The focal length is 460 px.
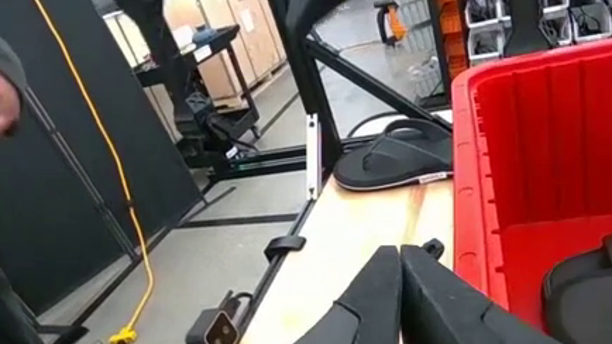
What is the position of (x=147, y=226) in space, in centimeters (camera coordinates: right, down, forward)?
(-96.3, 33.6, 290.3)

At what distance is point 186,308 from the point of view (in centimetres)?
220.1

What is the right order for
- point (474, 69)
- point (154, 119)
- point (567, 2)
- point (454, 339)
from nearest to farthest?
point (454, 339) → point (474, 69) → point (567, 2) → point (154, 119)

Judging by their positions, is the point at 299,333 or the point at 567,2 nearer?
the point at 299,333

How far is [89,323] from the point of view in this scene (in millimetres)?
2371

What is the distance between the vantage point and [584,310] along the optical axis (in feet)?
1.219

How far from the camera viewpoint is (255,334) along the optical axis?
54.0 centimetres

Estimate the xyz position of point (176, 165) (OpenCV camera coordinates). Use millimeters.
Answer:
(-827, -38, 3071)

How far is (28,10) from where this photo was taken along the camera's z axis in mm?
2384

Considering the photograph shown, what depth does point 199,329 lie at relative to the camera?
50.1cm

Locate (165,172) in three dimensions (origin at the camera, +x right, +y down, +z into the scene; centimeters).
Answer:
(-88.0, 0.8, 300.6)

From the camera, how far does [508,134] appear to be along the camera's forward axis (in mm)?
478

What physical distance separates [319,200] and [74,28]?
2309 millimetres

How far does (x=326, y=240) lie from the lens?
0.659 metres

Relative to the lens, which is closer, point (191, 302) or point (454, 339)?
point (454, 339)

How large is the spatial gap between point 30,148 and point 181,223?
96.2 cm

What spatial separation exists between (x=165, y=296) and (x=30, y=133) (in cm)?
104.8

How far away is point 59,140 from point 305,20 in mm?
2504

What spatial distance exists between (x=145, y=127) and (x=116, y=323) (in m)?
1.173

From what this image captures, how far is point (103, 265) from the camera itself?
270.4 centimetres

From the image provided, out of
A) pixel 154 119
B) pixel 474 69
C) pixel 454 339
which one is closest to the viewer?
pixel 454 339

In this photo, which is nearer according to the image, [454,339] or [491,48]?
[454,339]

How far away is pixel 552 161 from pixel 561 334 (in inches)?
7.78
